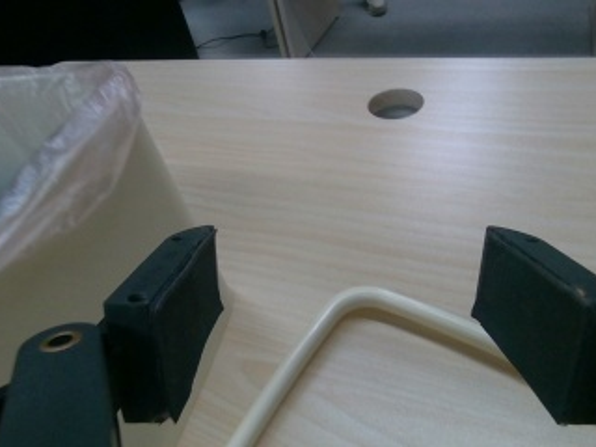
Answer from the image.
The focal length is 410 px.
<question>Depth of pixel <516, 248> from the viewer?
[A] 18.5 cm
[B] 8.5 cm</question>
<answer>B</answer>
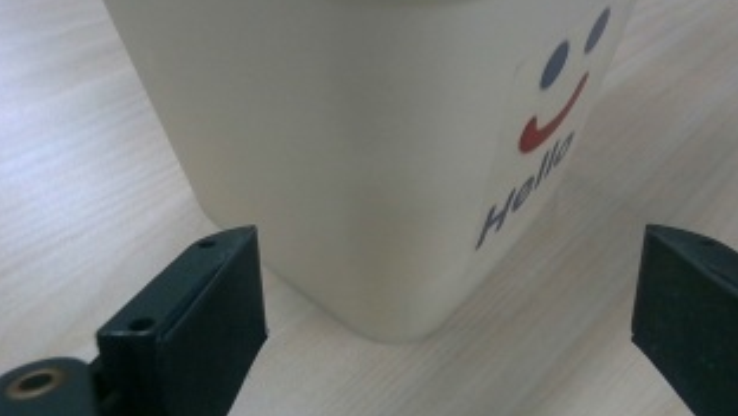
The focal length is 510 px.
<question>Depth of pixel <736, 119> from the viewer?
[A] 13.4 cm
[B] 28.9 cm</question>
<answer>B</answer>
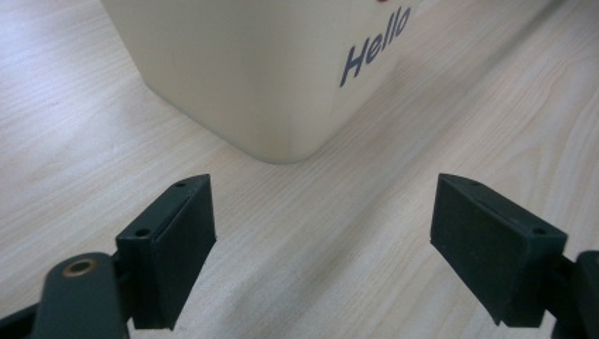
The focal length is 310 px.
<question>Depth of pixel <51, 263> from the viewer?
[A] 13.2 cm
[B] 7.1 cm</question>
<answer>A</answer>
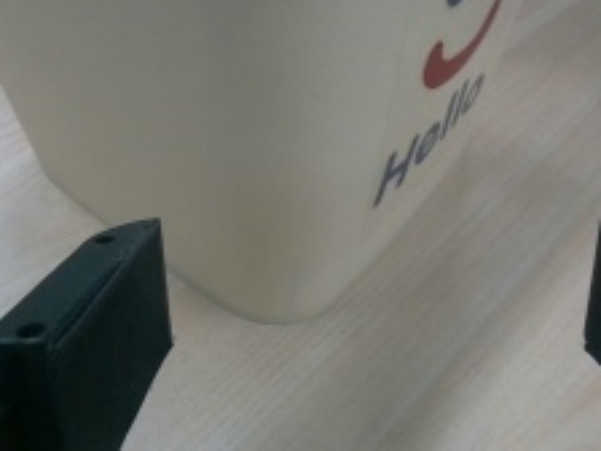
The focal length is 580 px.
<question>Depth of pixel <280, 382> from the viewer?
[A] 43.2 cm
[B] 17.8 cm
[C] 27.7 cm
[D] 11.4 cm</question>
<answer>B</answer>
